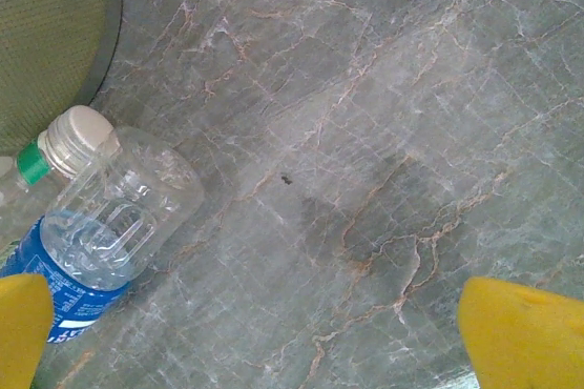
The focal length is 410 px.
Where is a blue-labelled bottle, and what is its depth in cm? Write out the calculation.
Position in the image: (97, 238)
Opposite edges: (58, 199), (141, 271)
Span in the image = sqrt((141 - 58)**2 + (271 - 199)**2) = 110 px
True span ~ 6.0 cm
Distance from the camera = focal length * true span / span in the image = 410 * 6.0 / 110 = 22.4 cm
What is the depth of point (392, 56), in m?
0.23
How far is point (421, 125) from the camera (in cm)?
21.8
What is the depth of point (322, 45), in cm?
23.9
